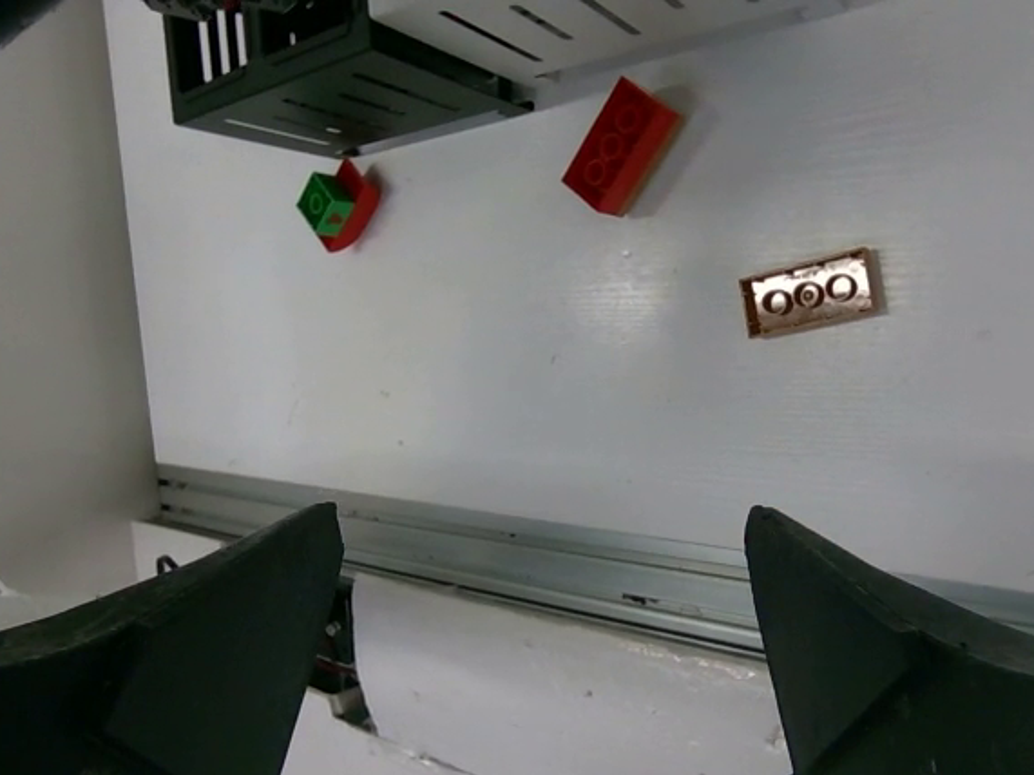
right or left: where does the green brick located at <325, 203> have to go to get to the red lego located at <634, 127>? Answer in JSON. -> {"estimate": "right"}
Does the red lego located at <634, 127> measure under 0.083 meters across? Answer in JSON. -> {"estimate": true}
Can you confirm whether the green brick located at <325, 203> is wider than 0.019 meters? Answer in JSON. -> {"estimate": true}
